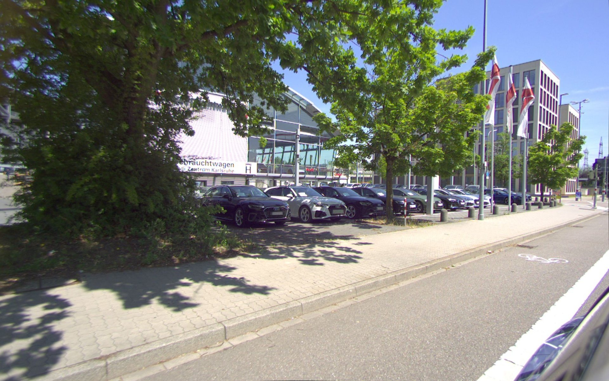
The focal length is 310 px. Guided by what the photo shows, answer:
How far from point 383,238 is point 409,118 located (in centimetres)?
407

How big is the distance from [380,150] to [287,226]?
15.4ft

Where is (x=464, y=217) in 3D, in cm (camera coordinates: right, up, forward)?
(699, -127, 1345)

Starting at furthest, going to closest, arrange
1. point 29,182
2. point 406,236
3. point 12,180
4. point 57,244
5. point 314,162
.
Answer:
point 314,162 → point 406,236 → point 12,180 → point 29,182 → point 57,244

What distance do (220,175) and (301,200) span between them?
16187 mm

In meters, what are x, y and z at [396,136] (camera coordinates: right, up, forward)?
(3.82, 1.92, 12.45)

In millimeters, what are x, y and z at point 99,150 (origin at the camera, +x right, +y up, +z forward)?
(-3337, 588, 5222)

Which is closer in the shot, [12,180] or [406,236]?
[12,180]

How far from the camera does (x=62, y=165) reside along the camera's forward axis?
5240 mm

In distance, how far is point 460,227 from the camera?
10509 mm

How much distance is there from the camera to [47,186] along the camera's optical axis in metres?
5.42

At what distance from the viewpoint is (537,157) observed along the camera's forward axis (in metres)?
26.2

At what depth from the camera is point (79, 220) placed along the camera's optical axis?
5.58 m

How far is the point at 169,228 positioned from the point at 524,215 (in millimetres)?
16554

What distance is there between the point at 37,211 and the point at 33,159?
86 centimetres

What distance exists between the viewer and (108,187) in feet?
18.2

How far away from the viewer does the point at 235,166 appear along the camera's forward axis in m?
26.3

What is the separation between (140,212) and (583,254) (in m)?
9.79

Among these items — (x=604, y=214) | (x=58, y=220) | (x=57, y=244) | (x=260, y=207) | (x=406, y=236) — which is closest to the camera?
(x=57, y=244)

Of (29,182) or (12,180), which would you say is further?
(12,180)

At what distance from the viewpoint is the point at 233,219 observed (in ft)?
34.9

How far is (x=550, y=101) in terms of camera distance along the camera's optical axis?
2687 inches

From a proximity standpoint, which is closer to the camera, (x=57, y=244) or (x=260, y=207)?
(x=57, y=244)
